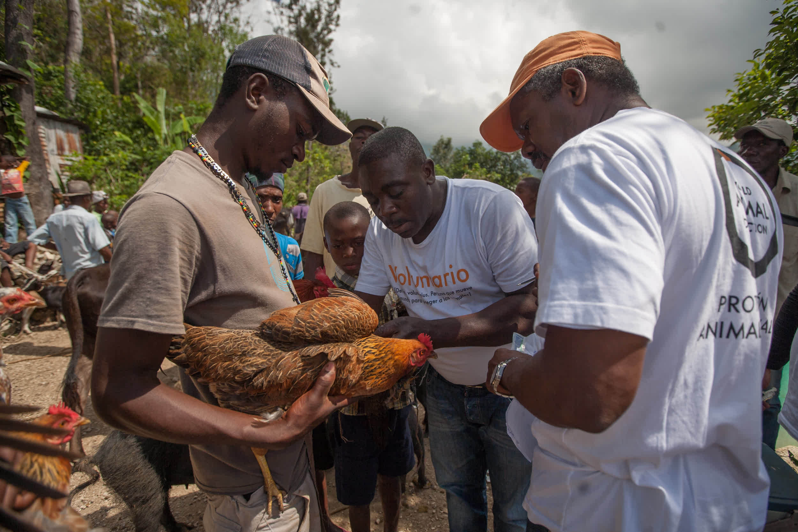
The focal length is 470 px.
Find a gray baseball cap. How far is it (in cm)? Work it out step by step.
Position in the image: (295, 73)
Edge pixels: (254, 38), (351, 134)
Span in pixels = √((351 − 254)² + (134 − 38)²) = 136 px
True span ≈ 24.7 cm
Depth = focal length × true span / span in pixels = 470 × 24.7 / 136 = 85.4 cm
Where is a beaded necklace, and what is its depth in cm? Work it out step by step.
Position in the image: (244, 208)
Edge pixels: (193, 135), (298, 304)
Span in pixels = √((298 − 193)² + (304 − 135)²) = 199 px
True span ≈ 34.5 cm
Depth = focal length × true span / span in pixels = 470 × 34.5 / 199 = 81.5 cm
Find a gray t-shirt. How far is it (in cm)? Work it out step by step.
Position in the image: (199, 288)
Edge pixels: (165, 161), (251, 491)
Span in pixels = √((251 − 165)² + (491 − 161)²) = 341 px
True span ≈ 53.2 cm
Depth = focal length × true span / span in pixels = 470 × 53.2 / 341 = 73.3 cm
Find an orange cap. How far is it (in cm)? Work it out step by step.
Position in the image: (527, 69)
Edge pixels: (483, 136), (590, 33)
Span in pixels = √((590 − 483)² + (136 − 33)²) = 149 px
True span ≈ 25.0 cm
Depth = focal length × true span / span in pixels = 470 × 25.0 / 149 = 78.9 cm
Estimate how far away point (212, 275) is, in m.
0.742
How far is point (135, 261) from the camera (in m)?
0.647
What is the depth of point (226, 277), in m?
0.750
